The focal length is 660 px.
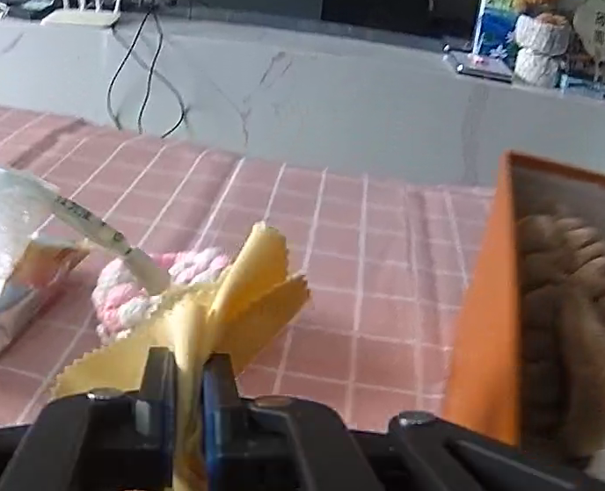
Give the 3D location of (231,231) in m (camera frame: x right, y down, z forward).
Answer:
(-0.052, -0.010, 0.480)

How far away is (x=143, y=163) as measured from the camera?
1.867 ft

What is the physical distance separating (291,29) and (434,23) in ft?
1.263

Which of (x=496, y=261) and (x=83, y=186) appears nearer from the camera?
(x=496, y=261)

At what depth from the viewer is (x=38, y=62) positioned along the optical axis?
1.539 m

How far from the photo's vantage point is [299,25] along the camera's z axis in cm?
166.5

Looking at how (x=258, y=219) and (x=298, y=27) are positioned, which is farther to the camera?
(x=298, y=27)

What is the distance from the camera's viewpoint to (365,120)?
1531 mm

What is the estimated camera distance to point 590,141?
4.872ft

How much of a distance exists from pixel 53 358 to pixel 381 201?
0.313 m

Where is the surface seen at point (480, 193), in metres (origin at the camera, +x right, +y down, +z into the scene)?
(0.168, -0.047, 0.604)

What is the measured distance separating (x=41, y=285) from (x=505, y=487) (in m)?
0.317

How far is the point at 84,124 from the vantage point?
64.5 centimetres

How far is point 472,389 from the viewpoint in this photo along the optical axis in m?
0.249

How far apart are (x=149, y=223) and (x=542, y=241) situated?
0.291 meters

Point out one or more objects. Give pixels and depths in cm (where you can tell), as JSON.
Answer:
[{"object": "orange box", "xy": [483, 324]}, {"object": "bunched yellow cloth", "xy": [237, 298], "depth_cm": 15.1}]

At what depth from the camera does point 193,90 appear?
5.056 ft
